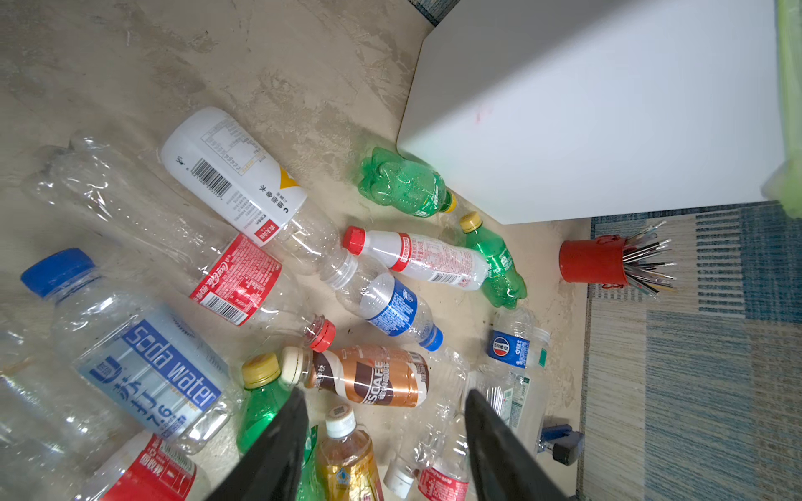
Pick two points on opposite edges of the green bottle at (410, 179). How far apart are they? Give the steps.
Physical span ≈ 5.7 cm
Endpoints: (398, 209), (417, 163)
Span in pixels = sqrt((417 - 398)^2 + (209 - 163)^2) = 50 px
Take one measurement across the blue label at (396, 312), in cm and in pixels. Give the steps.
Physical span ≈ 5.2 cm
Endpoints: (384, 331), (410, 291)
Span in pixels = sqrt((410 - 384)^2 + (331 - 291)^2) = 48 px
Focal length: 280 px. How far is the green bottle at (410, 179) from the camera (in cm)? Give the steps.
Distance = focal length * physical span / span in pixels = 280 * 5.7 / 50 = 31.9 cm
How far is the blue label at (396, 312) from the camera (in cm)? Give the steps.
Distance = focal length * physical span / span in pixels = 280 * 5.2 / 48 = 30.3 cm
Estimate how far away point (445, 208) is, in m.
0.41
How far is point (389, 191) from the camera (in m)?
0.32
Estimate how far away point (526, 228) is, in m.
0.57
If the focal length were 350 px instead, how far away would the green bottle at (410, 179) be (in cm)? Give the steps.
Distance = focal length * physical span / span in pixels = 350 * 5.7 / 50 = 39.9 cm
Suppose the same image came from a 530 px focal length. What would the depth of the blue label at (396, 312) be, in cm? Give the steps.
Distance = focal length * physical span / span in pixels = 530 * 5.2 / 48 = 57.4 cm
